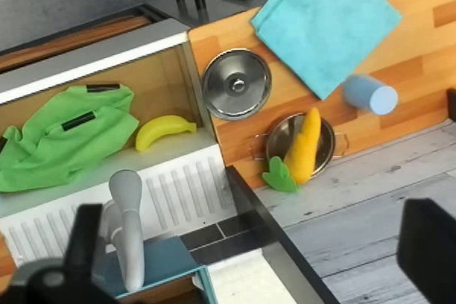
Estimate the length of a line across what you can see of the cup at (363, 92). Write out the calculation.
Physical size ≈ 7.7 cm
Endpoints: (342, 84), (396, 106)
Size in the image = √((396 − 342)² + (106 − 84)²) = 58 px
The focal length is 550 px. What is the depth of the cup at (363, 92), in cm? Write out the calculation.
Distance = focal length × physical size / size in the image = 550 × 7.7 / 58 = 73.0 cm
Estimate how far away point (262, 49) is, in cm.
70.3
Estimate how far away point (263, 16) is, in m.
0.68
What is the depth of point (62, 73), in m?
0.72
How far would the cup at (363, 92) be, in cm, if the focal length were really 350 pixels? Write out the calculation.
Distance = focal length × physical size / size in the image = 350 × 7.7 / 58 = 46.5 cm
